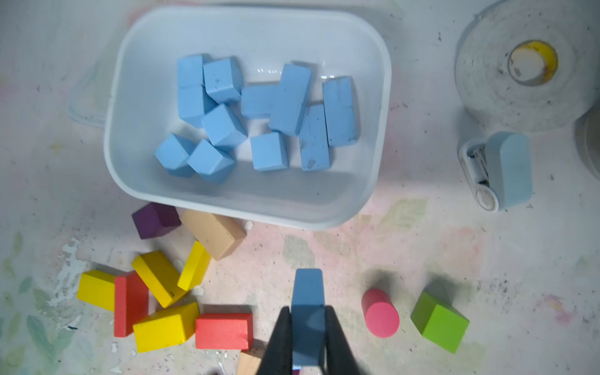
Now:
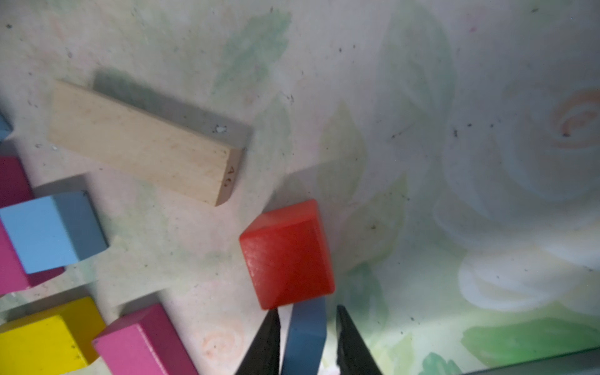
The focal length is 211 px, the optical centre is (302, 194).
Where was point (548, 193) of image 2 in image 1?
out of view
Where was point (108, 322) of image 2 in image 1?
out of view
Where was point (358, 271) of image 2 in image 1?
out of view
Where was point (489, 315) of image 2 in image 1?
out of view
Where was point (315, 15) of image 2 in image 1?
out of view
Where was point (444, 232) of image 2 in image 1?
out of view
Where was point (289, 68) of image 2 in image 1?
out of view
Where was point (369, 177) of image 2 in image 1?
out of view
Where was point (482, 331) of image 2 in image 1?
out of view
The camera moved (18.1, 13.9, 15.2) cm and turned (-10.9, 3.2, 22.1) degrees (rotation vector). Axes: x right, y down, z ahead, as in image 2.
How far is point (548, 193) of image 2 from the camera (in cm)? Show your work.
In image 1: out of view, so can't triangulate
Estimated depth ≈ 9.5 cm
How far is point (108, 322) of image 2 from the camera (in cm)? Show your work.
In image 1: out of view, so can't triangulate
Estimated depth ≈ 11.7 cm
